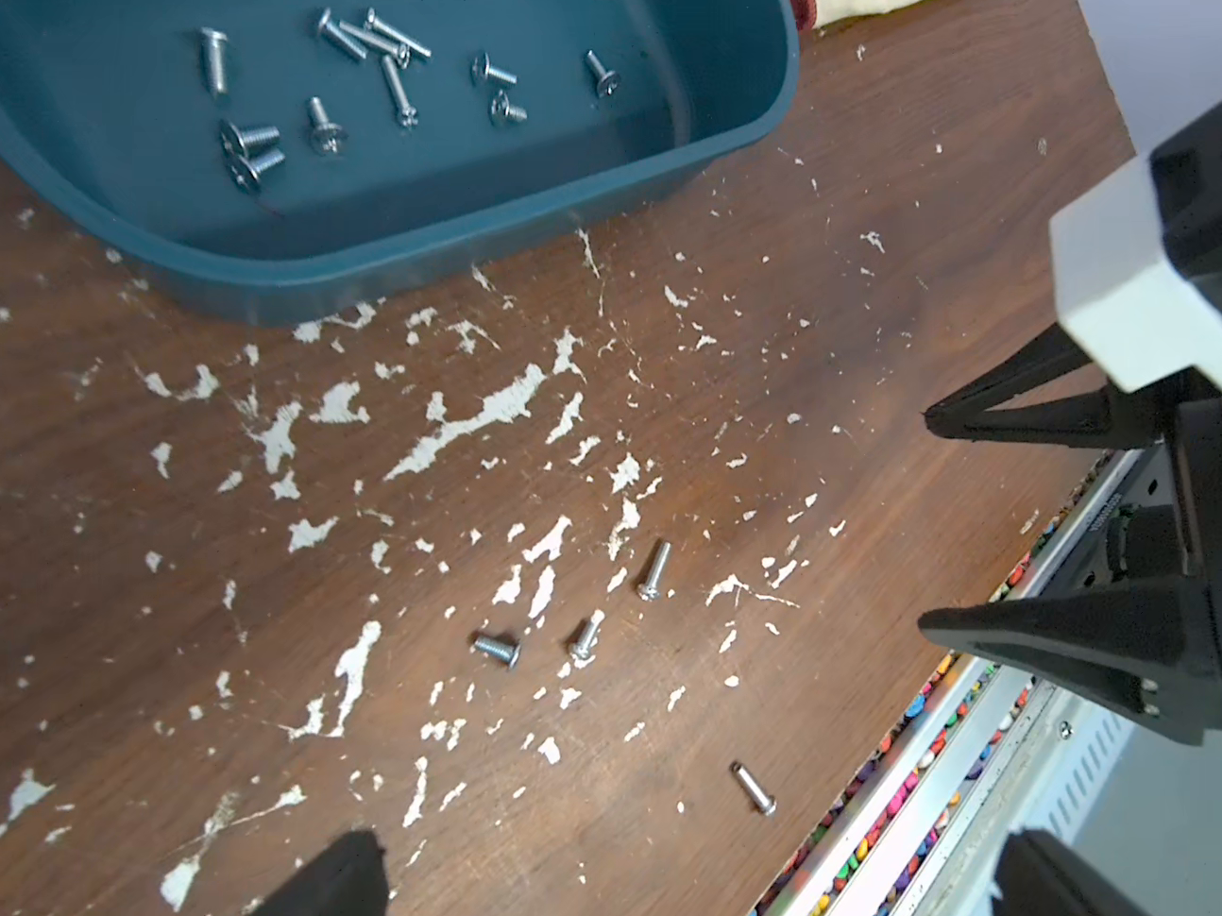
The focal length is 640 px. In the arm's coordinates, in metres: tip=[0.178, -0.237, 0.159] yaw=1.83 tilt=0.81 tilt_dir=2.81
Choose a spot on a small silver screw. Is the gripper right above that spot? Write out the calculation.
Small silver screw: at (389, 68)
Going straight down, the gripper lands at: (471, 728)
Error right in the image ≈ -0.042 m
Error up in the image ≈ 0.216 m
Image right, in the arm's axes = (cos(yaw), sin(yaw)) = (cos(1.83), sin(1.83)) = (-0.256, 0.967)
Image up, in the arm's axes = (-sin(yaw), cos(yaw)) = (-0.967, -0.256)
Move = error right × image right + error up × image up = -0.042 × (-0.256, 0.967) + 0.216 × (-0.967, -0.256) = (-0.198, -0.096) m
New position = tip + move = (0.178, -0.237) + (-0.198, -0.096) = (-0.020, -0.333) m
Distance to move = √((-0.198)² + (-0.096)²) = 0.220 m
Lined up (within 0.02 m)? 0.220 ≥ 0.02, so no
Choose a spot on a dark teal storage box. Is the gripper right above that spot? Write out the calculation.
Dark teal storage box: at (56, 32)
Going straight down, the gripper lands at: (471, 728)
Error right in the image ≈ -0.128 m
Error up in the image ≈ 0.191 m
Image right, in the arm's axes = (cos(yaw), sin(yaw)) = (cos(1.83), sin(1.83)) = (-0.256, 0.967)
Image up, in the arm's axes = (-sin(yaw), cos(yaw)) = (-0.967, -0.256)
Move = error right × image right + error up × image up = -0.128 × (-0.256, 0.967) + 0.191 × (-0.967, -0.256) = (-0.152, -0.173) m
New position = tip + move = (0.178, -0.237) + (-0.152, -0.173) = (0.026, -0.410) m
Distance to move = √((-0.152)² + (-0.173)²) = 0.230 m
Lined up (within 0.02 m)? 0.230 ≥ 0.02, so no
